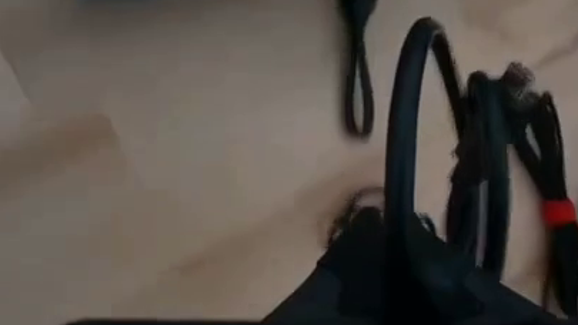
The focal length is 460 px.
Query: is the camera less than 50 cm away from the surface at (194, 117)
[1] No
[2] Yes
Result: 2
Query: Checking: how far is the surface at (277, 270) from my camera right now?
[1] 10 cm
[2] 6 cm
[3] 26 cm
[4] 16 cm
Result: 3
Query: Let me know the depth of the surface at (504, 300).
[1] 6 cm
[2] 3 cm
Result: 1
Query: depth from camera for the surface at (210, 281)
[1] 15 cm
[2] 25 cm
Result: 2
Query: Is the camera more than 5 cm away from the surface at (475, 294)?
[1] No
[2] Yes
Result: 2
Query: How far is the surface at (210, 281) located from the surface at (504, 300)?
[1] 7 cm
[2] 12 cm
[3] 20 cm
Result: 3
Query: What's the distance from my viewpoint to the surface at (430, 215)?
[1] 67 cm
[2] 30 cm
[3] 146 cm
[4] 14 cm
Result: 2
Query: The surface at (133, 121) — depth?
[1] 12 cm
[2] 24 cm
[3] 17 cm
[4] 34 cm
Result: 2
